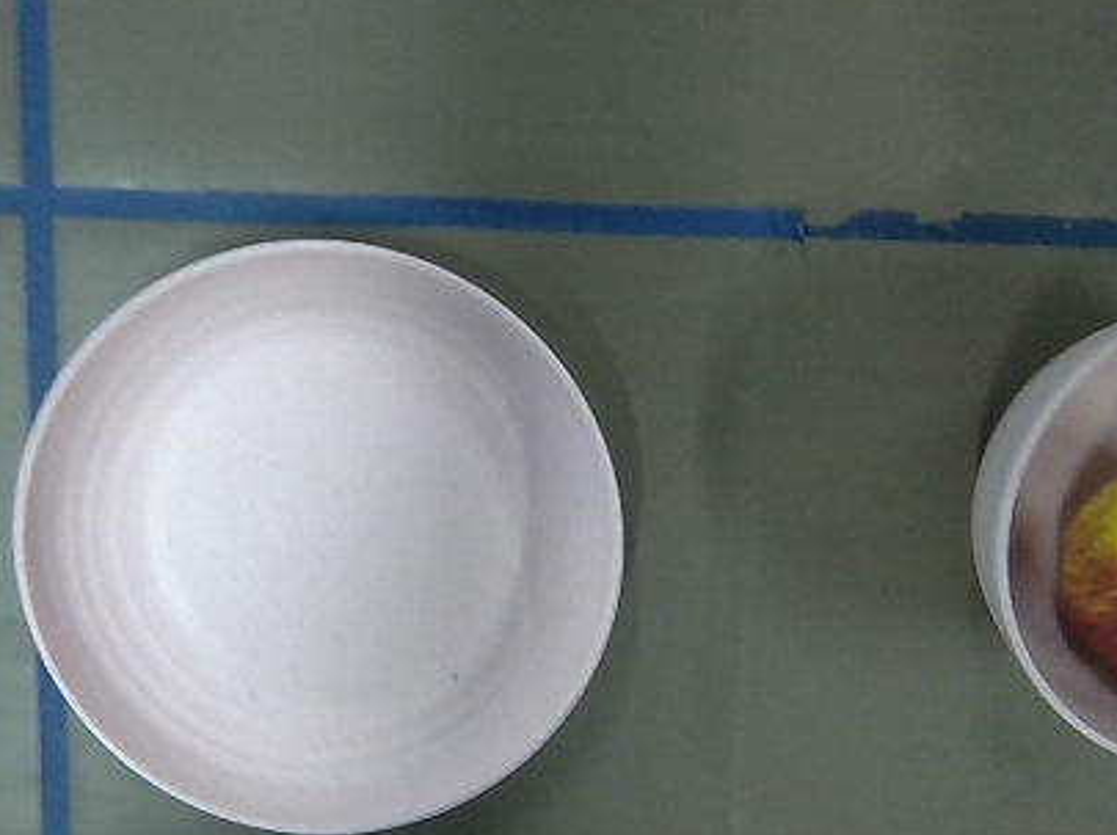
The plate near (318, 497) measures 8 in across.
